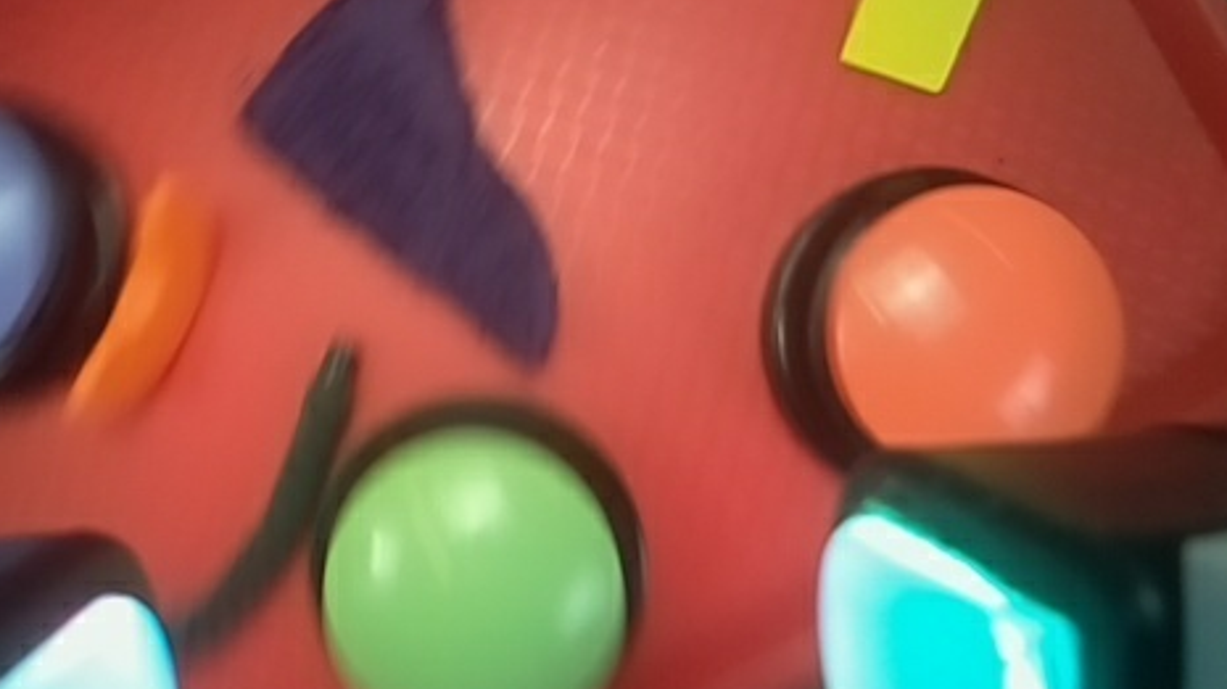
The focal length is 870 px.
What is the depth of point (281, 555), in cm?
23.1
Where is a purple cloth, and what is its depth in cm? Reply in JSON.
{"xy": [365, 106], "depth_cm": 24.2}
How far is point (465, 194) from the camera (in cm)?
23.9
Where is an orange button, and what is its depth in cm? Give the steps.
Location: (975, 315)
Opposite edges: (827, 315), (1120, 315)
Size in the image = 1120 − 827 = 293 px
Physical size ≈ 7.3 cm
Distance = focal length × physical size / size in the image = 870 × 7.3 / 293 = 21.7 cm
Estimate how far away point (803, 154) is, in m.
0.238
